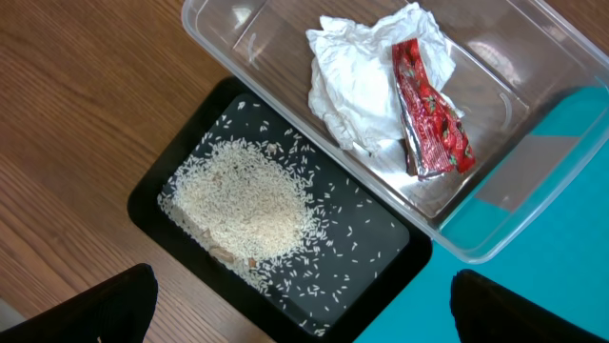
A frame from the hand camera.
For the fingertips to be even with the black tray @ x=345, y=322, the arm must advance seven inches.
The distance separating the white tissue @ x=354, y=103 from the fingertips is nine inches.
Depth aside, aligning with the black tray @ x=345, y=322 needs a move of two inches to the right and nine inches down.
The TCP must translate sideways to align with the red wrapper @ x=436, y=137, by five inches to the right.
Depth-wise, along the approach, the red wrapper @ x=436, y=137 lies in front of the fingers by eight inches.
